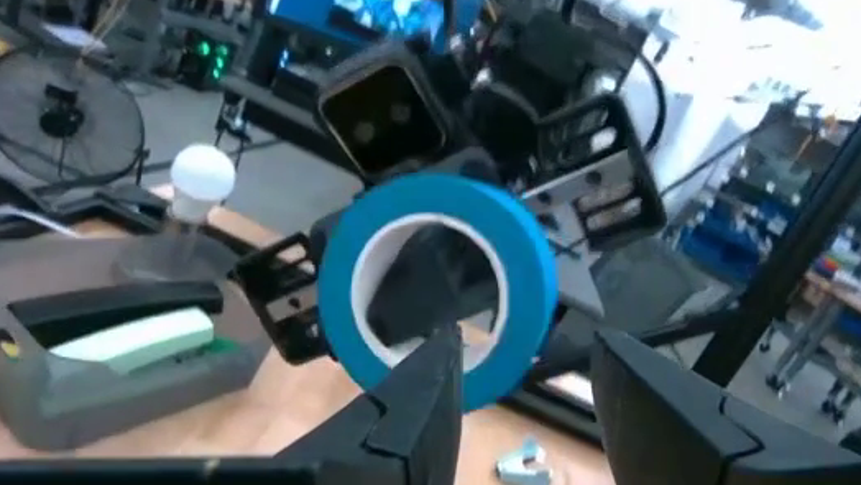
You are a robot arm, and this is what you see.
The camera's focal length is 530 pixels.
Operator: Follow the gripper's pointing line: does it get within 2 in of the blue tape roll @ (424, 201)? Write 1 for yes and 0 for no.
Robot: 1
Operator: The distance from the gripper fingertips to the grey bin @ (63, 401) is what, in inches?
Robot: 13.9 in.
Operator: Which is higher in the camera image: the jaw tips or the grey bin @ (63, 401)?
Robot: The jaw tips.
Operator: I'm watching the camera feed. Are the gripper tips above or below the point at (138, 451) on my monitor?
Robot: Above.
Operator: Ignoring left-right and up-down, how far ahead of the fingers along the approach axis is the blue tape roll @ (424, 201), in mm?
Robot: 32 mm.
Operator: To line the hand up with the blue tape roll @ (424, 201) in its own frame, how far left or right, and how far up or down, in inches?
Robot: Left 0.9 in / up 0.9 in.
